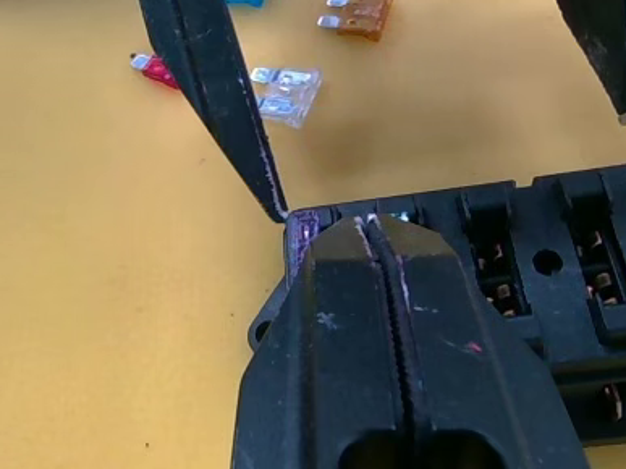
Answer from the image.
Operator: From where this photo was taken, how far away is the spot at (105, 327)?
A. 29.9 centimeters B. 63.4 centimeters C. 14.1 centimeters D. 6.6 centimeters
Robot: C. 14.1 centimeters
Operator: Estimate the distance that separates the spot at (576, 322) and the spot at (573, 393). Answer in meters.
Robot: 0.013 meters.
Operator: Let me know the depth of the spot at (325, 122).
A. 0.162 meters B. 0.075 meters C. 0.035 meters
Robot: A. 0.162 meters
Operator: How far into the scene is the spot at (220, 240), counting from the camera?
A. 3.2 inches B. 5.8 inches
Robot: B. 5.8 inches
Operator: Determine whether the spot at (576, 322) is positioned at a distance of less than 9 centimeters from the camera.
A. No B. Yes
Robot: A. No
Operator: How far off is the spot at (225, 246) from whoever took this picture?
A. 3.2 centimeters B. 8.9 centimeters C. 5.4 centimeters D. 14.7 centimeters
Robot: D. 14.7 centimeters
